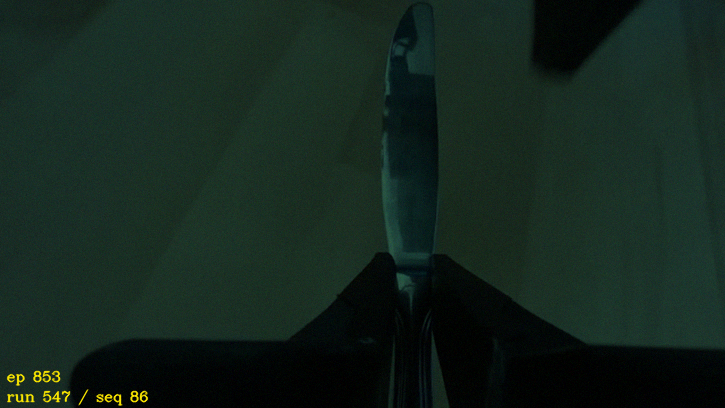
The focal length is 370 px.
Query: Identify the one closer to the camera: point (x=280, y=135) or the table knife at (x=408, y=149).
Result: the table knife at (x=408, y=149)
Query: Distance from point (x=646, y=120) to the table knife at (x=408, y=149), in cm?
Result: ~19.3 centimeters
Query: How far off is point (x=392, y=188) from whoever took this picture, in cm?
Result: ~10.8 centimeters
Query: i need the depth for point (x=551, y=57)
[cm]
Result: ~11.1 centimeters
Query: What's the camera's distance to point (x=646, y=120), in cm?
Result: ~21.7 centimeters
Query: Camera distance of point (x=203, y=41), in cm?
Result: ~18.9 centimeters
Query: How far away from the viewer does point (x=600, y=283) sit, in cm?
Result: ~16.7 centimeters
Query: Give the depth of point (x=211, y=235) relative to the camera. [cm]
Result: ~14.8 centimeters
